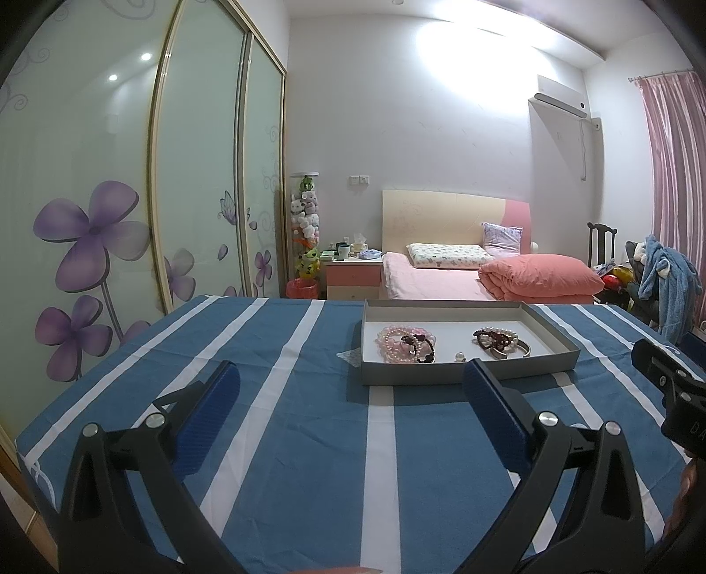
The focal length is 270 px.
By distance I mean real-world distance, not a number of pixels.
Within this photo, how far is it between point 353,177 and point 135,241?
1919 millimetres

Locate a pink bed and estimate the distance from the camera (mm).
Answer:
(486,278), 1577 mm

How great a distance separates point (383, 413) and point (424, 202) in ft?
7.31

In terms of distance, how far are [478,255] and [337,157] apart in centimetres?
145.6

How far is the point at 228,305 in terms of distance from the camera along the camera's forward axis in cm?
54.9

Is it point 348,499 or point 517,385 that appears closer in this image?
point 348,499

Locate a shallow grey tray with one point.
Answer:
(459, 374)

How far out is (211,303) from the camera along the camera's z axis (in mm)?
560

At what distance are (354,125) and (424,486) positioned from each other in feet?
8.26

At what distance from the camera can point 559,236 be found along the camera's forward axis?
226.0 cm

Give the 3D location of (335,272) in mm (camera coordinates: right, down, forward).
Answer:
(-134, -128, 2164)

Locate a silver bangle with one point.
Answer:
(527, 348)

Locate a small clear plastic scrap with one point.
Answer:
[349,356]

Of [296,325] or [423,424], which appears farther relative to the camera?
[296,325]

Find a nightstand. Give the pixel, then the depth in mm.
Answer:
(353, 276), 2157 mm

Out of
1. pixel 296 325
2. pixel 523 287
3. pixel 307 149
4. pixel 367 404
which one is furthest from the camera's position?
pixel 307 149

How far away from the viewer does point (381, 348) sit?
0.40m

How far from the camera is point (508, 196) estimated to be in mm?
2201

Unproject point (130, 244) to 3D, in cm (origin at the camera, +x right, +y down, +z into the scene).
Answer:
(-71.9, -14.1, 65.5)

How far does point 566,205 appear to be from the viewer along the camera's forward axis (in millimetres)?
2155

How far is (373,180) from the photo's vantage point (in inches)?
88.84

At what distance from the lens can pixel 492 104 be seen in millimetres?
1925
